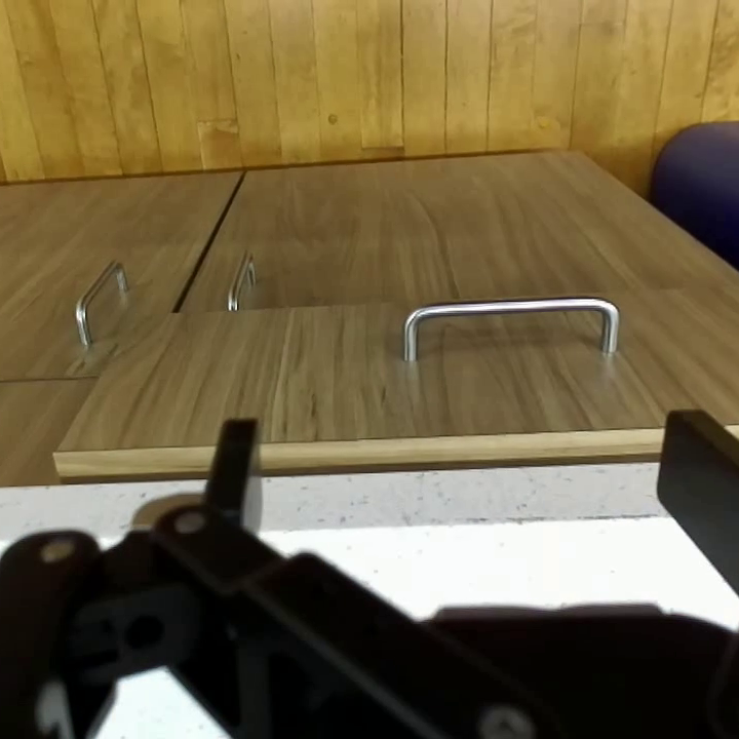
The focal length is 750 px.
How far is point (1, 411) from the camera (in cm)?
45.7
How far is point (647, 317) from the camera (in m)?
0.424
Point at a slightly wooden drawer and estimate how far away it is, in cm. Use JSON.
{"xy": [511, 224], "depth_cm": 71.6}
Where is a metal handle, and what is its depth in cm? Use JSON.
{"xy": [556, 304], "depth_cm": 37.4}
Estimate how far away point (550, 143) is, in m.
1.043
